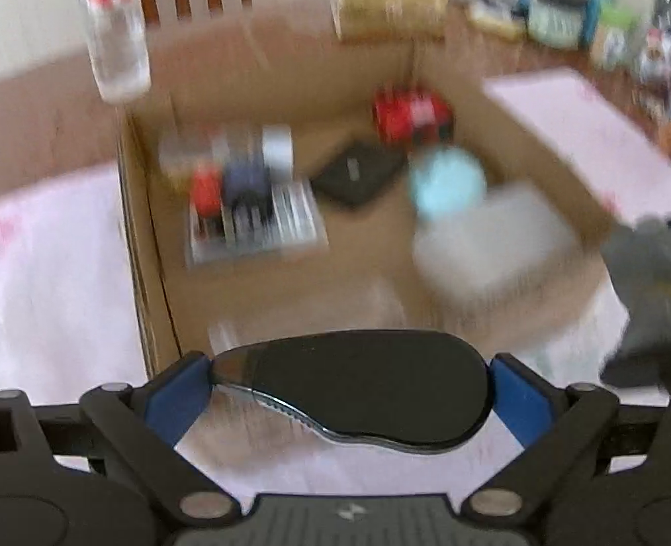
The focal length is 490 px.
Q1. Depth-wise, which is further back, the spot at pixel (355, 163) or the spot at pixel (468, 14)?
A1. The spot at pixel (468, 14).

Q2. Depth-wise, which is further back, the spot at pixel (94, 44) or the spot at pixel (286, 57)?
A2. The spot at pixel (286, 57).

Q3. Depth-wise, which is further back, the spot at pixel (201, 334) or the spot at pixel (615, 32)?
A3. The spot at pixel (615, 32).

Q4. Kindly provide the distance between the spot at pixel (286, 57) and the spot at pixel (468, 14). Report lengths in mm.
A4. 259 millimetres.

